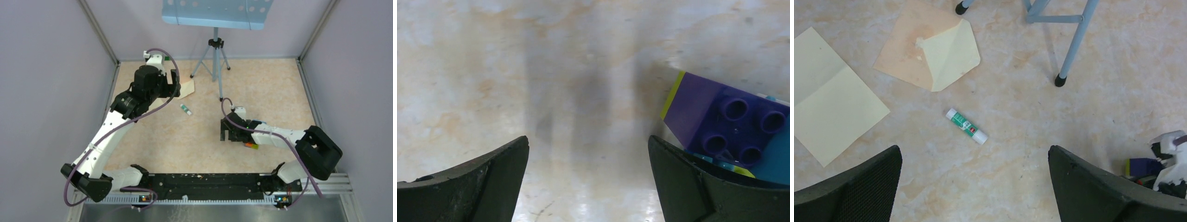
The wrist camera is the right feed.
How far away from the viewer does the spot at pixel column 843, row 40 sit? I'd estimate 442 mm.
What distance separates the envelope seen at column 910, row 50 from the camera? About 462 mm from the camera.
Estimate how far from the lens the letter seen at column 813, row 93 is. Around 412 mm.
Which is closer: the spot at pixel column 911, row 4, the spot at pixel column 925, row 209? The nearer one is the spot at pixel column 925, row 209.
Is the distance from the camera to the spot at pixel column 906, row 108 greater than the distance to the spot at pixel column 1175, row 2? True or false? False
